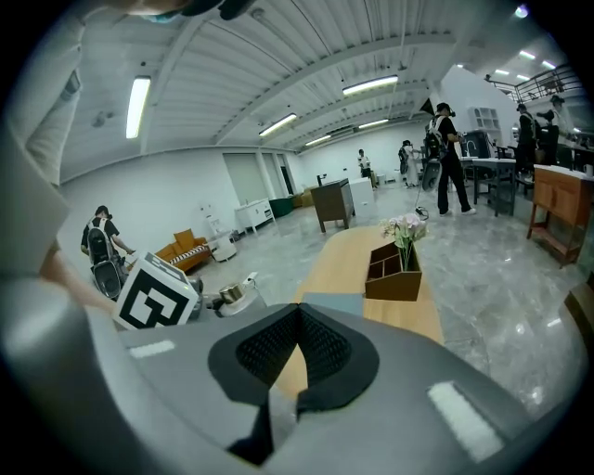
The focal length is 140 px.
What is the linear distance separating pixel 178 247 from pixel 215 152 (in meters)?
2.65

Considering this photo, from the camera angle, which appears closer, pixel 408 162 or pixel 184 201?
pixel 184 201

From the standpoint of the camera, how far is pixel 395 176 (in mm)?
4175

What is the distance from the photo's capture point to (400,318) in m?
0.30

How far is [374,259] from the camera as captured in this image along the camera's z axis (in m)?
0.52

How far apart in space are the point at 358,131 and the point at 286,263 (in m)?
5.23

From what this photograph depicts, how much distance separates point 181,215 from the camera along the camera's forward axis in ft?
8.35

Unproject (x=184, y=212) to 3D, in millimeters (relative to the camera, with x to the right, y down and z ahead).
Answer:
(-2542, -519, 2592)

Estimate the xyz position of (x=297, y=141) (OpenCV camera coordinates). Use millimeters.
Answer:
(-46, -3600, 4732)

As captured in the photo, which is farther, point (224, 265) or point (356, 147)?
point (356, 147)

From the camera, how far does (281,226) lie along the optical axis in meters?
3.40

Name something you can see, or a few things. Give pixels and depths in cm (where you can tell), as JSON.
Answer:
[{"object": "container", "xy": [233, 296], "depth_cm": 16.0}, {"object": "wooden organiser", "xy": [394, 272]}]

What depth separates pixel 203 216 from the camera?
9.694ft

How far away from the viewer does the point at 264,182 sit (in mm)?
4515

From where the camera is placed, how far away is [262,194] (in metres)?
4.50

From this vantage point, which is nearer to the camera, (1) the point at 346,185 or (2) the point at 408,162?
(1) the point at 346,185

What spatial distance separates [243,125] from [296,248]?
329.3 centimetres

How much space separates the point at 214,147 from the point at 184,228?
7.676 feet
